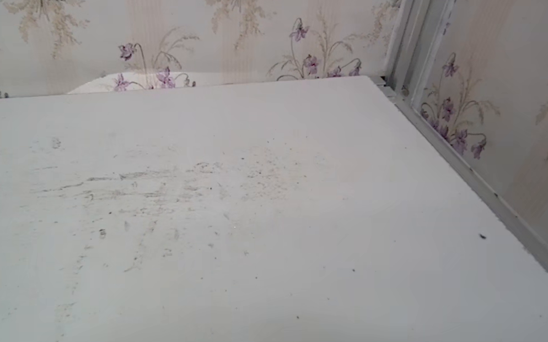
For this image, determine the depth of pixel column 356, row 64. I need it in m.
0.524 metres
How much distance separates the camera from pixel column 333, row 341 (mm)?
214 millimetres
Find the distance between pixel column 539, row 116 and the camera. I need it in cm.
37.3 centimetres
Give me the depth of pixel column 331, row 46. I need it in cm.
50.1 centimetres
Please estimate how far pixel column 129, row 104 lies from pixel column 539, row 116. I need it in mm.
391 millimetres
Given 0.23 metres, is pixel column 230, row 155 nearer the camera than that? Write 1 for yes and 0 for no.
0
